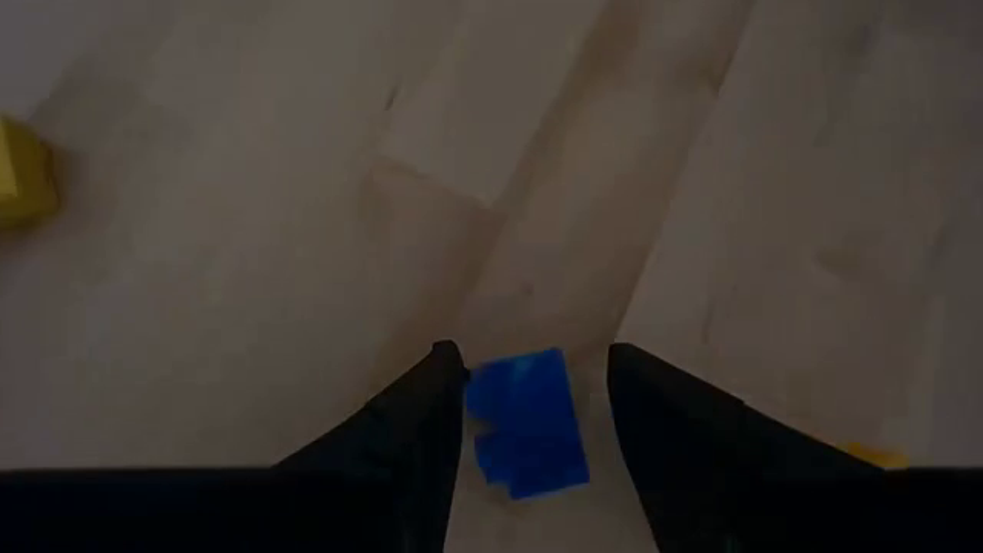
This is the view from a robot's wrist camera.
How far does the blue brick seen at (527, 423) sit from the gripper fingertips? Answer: Approx. 0.7 in.
